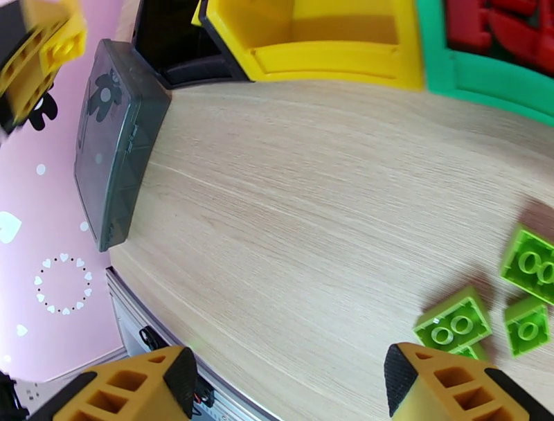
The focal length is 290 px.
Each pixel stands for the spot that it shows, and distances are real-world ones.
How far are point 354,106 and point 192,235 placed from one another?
0.23 metres

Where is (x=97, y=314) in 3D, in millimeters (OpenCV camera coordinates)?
(-499, 256, 613)

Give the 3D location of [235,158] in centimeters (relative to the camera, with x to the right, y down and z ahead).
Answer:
(-4.6, -5.4, 26.0)

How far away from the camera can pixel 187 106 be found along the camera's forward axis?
0.29 meters

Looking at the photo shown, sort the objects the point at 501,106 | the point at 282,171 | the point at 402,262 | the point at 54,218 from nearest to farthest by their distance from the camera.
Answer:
the point at 501,106 < the point at 402,262 < the point at 282,171 < the point at 54,218

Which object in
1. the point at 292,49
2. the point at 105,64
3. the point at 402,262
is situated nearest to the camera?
the point at 292,49

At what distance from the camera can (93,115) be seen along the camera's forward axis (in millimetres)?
334

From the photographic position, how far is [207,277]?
327 millimetres

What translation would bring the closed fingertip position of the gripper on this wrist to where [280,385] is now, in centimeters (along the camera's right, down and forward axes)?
(-0.8, 14.5, 20.7)

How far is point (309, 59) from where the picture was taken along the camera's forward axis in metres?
0.15

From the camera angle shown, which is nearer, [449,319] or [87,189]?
[449,319]

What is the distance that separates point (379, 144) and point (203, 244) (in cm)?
21.8

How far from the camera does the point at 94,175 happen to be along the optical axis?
36.2 cm

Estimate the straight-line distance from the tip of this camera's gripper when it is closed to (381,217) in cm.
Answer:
12.9

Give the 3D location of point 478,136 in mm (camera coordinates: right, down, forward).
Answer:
(116, -49, 140)

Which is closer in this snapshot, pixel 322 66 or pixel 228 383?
pixel 322 66

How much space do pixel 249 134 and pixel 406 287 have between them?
177 millimetres

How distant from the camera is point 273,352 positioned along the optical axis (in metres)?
0.29

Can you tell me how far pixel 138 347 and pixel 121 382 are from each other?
0.68 metres

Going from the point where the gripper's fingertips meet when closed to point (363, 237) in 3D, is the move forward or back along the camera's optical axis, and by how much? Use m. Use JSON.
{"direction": "forward", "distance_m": 0.113}

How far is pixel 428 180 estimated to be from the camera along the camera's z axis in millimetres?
167

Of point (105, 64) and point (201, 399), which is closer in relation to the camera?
point (105, 64)

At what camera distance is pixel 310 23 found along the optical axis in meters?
0.18

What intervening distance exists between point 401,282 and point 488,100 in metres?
0.14

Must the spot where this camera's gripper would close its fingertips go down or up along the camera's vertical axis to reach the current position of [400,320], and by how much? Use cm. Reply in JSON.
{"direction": "down", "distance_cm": 2.8}

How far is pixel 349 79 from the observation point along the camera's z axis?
151 millimetres

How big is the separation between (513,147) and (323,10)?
163mm
